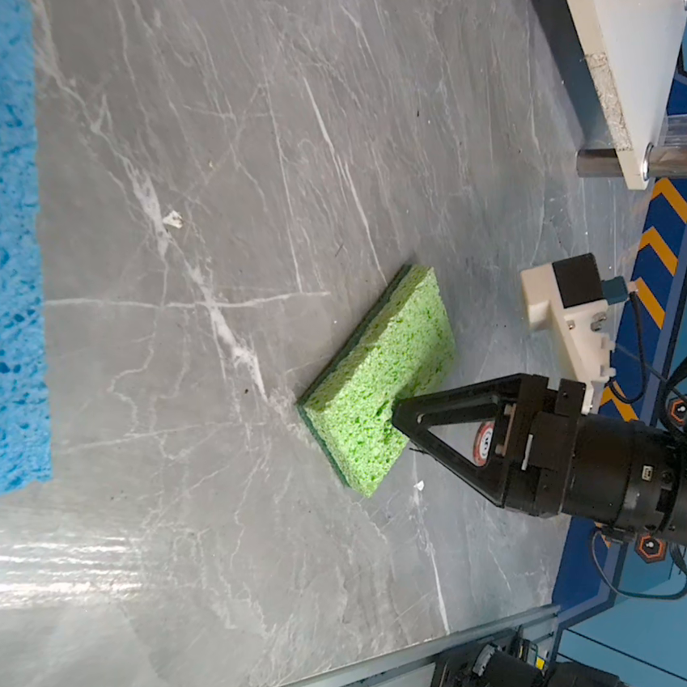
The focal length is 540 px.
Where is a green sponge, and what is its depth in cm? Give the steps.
Position in the image: (393, 361)
Opposite edges: (328, 456), (444, 307)
Apparent size = √((444 - 328)² + (456 - 307)²) = 189 px
Real size ≈ 11.7 cm
Depth = focal length × real size / apparent size = 540 × 11.7 / 189 = 33.4 cm
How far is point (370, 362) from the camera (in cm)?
29.5
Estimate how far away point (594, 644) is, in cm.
82.1
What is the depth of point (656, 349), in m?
0.85
